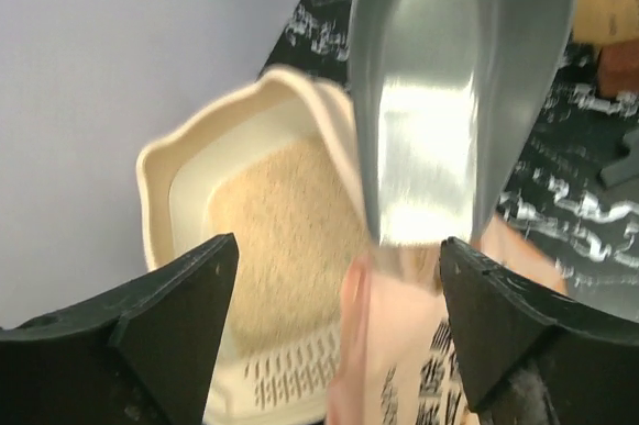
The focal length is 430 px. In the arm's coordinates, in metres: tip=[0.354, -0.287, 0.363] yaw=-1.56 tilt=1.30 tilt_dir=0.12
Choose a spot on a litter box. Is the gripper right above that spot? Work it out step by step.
Litter box: pixel (270, 392)
Going straight down, the gripper lands at: (413, 299)
Error right in the image: about -0.176 m
Error up in the image: about -0.055 m
Image right, in the arm's axes = (cos(yaw), sin(yaw)) = (cos(-1.56), sin(-1.56)) = (0.011, -1.000)
Image up, in the arm's axes = (-sin(yaw), cos(yaw)) = (1.000, 0.011)
Move = error right * image right + error up * image up = -0.176 * (0.011, -1.000) + (-0.055) * (1.000, 0.011) = (-0.057, 0.175) m
New position = tip + move = (0.354, -0.287) + (-0.057, 0.175) = (0.297, -0.112) m
Distance to move = sqrt((-0.057)^2 + 0.175^2) = 0.184 m
Lined up (within 0.02 m)? 0.184 >= 0.02, so no
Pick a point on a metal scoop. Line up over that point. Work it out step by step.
Metal scoop: pixel (461, 19)
Going straight down, the gripper lands at: (413, 299)
Error right in the image: about 0.052 m
Error up in the image: about 0.092 m
Image right, in the arm's axes = (cos(yaw), sin(yaw)) = (cos(-1.56), sin(-1.56)) = (0.011, -1.000)
Image up, in the arm's axes = (-sin(yaw), cos(yaw)) = (1.000, 0.011)
Move = error right * image right + error up * image up = 0.052 * (0.011, -1.000) + 0.092 * (1.000, 0.011) = (0.093, -0.051) m
New position = tip + move = (0.354, -0.287) + (0.093, -0.051) = (0.447, -0.338) m
Distance to move = sqrt(0.093^2 + (-0.051)^2) = 0.106 m
Lined up before the move (within 0.02 m)? 0.106 >= 0.02, so no
